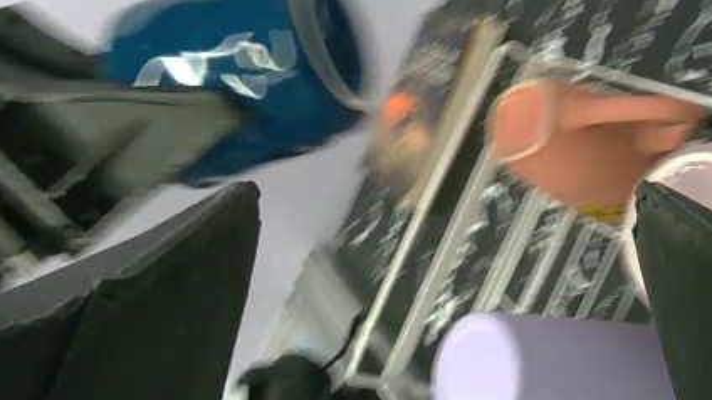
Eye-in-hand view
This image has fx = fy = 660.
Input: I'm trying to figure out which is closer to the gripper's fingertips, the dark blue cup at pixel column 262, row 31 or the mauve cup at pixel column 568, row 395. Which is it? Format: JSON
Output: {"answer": "dark blue cup"}
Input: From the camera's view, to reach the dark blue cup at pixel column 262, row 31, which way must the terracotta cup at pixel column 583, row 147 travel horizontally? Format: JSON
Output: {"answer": "left"}
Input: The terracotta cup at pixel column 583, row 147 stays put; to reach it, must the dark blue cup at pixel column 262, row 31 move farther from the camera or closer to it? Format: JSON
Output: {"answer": "farther"}
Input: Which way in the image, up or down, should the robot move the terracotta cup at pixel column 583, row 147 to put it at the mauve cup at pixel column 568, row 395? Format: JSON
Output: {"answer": "down"}
